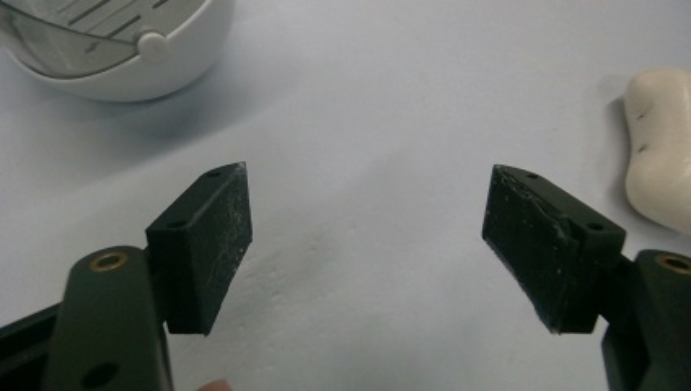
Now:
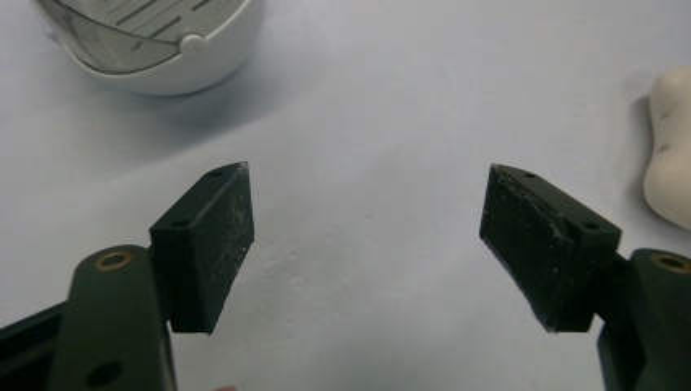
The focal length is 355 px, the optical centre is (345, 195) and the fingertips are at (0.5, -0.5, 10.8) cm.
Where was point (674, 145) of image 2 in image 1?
[653, 145]
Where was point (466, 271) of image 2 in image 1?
[457, 280]
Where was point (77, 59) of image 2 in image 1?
[21, 63]
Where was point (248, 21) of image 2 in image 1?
[213, 20]
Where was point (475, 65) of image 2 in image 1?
[454, 68]
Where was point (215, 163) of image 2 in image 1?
[190, 173]
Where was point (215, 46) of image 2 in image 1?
[178, 46]
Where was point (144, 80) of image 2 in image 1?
[98, 85]
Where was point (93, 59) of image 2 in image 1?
[40, 63]
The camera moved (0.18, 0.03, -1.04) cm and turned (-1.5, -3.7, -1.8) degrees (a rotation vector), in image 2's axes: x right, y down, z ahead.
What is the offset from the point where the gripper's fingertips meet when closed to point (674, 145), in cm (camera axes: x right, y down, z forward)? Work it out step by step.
In image 1: (653, 145)
Lens distortion: small
Corrected for the turn = (653, 145) rotated by (1.5, 3.7, 1.8) degrees = (699, 143)
Shift in x = 699 - 674 = 25 px
Pixels from centre = 699 - 345 = 354 px
Depth = (focal length * move right - pixels from centre * move ahead) / shift = (355 * 0.18 - 354 * (-1.04)) / 25 = (63.9 - (-368.16)) / 25 = 432.06 / 25 = 17.3 cm
Right of the camera: about 16.2 cm
Down from the camera: about -2.5 cm
From the fingertips = (right, down, depth) - fingertips = (16.2, -2.5, 17.3) - (0.5, -0.5, 10.8) = (15.7, -2.0, 6.5) cm
Would the fingertips close on that exact spot? no
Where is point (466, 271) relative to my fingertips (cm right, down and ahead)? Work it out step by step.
In image 1: (457, 280)
Lens distortion: small
Corrected for the turn = (457, 280) rotated by (1.5, 3.7, 1.8) degrees = (479, 276)
Shift in x = 479 - 466 = 13 px
Pixels from centre = 479 - 345 = 134 px
Depth = (focal length * move right - pixels from centre * move ahead) / shift = (355 * 0.18 - 134 * (-1.04)) / 13 = (63.9 - (-139.36)) / 13 = 203.26 / 13 = 15.6 cm
Right of the camera = (x - centre x) * depth / focal length = (466 - 345) * 15.6 / 355 = 5.3 cm
Down from the camera = (y - centre y) * depth / focal length = (271 - 195) * 15.6 / 355 = 3.3 cm
From the fingertips = (right, down, depth) - fingertips = (5.3, 3.3, 15.6) - (0.5, -0.5, 10.8) = (4.8, 3.8, 4.8) cm
Would the fingertips close on that exact spot? no
